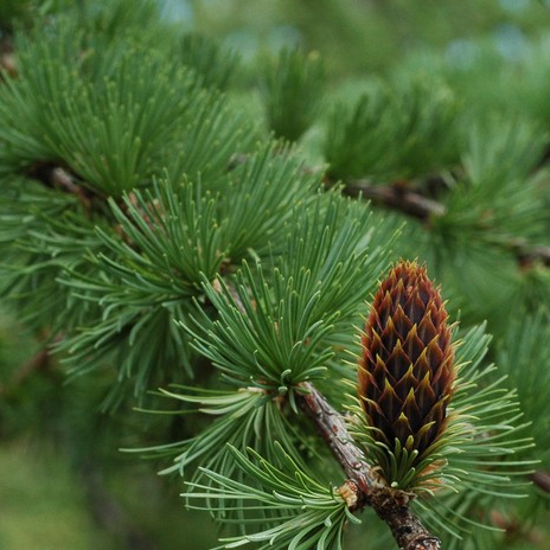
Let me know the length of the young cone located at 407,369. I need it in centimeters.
3.1
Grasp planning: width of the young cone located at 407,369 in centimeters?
1.3
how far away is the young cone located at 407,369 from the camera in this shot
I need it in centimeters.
18.3
